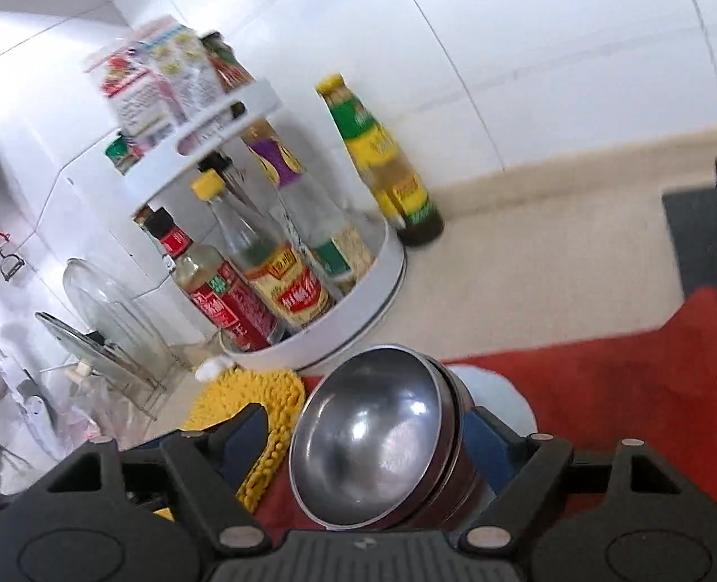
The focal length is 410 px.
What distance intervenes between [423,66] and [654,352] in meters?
0.42

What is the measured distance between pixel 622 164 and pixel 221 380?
24.54 inches

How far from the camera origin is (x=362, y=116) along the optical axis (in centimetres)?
50.0

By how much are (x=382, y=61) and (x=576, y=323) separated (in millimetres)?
402

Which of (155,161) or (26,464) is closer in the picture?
(155,161)

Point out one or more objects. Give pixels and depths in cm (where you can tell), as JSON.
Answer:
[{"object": "plate", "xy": [496, 397], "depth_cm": 30.3}, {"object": "glass lid rack", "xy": [102, 319]}]

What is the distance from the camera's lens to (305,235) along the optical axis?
472 millimetres

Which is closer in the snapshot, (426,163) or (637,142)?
(637,142)

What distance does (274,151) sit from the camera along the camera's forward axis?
0.42m

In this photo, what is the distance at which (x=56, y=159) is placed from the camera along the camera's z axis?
1.579ft

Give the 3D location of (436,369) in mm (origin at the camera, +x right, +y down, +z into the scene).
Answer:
(44, 44, 230)

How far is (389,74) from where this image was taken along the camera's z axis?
50.5 centimetres

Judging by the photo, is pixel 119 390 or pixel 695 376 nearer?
pixel 695 376

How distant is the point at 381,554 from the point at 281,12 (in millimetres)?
621

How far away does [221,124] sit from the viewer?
406mm

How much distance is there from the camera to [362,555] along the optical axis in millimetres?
51

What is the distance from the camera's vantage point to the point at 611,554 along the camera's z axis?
4.4 cm

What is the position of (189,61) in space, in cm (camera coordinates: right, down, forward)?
(-17.5, -23.9, 36.1)
